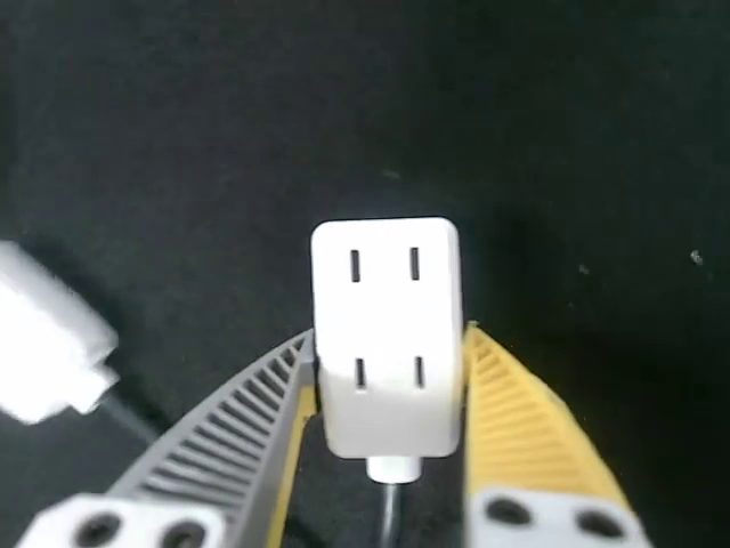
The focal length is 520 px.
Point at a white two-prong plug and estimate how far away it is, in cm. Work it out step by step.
Pixel: (386, 276)
Edge pixels: (383, 219), (396, 482)
Apparent size = √((396 - 383)² + (482 - 219)²) = 263 px
True size ≈ 5.6 cm
Distance from the camera = focal length × true size / apparent size = 520 × 5.6 / 263 = 11.1 cm
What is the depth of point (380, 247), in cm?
10.6
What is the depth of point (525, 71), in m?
0.133
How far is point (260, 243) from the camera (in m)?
0.148
